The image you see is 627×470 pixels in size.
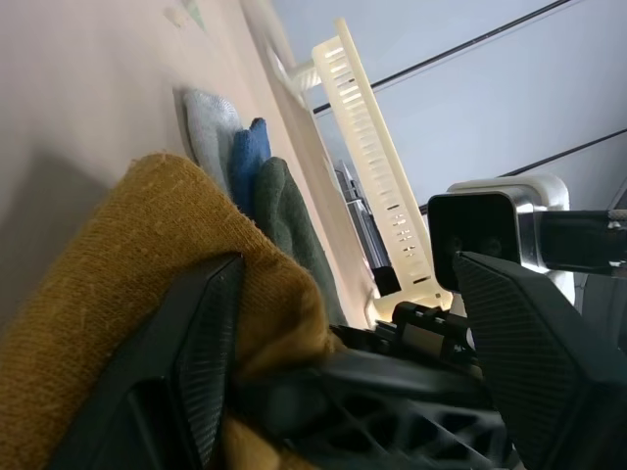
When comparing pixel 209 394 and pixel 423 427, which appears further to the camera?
pixel 423 427

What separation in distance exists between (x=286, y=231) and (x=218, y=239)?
0.368 ft

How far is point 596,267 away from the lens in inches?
4.77

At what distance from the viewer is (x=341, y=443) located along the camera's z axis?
9.4cm

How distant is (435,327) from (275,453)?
69 millimetres

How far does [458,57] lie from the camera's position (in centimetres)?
129.3

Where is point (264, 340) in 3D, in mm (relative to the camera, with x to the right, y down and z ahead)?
(-15, 28, 106)

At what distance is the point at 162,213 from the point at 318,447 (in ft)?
0.22

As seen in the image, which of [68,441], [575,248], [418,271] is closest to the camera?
[68,441]

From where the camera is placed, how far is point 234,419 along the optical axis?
0.308 ft

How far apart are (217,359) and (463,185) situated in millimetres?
118

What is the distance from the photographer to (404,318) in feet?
0.48

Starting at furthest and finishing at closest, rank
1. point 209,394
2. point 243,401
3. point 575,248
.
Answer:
1. point 575,248
2. point 243,401
3. point 209,394

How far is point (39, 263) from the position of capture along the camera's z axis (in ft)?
0.28

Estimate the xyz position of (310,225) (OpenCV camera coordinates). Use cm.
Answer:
(-0.5, -0.9, 24.1)

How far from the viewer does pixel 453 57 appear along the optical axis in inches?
50.79

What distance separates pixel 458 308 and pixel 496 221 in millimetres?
48

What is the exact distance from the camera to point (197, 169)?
9.7cm

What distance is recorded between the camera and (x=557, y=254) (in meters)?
0.13

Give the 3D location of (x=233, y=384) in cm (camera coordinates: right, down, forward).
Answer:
(-2.1, 3.6, 9.5)

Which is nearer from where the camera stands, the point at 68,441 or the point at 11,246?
the point at 68,441

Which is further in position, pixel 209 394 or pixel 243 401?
pixel 243 401
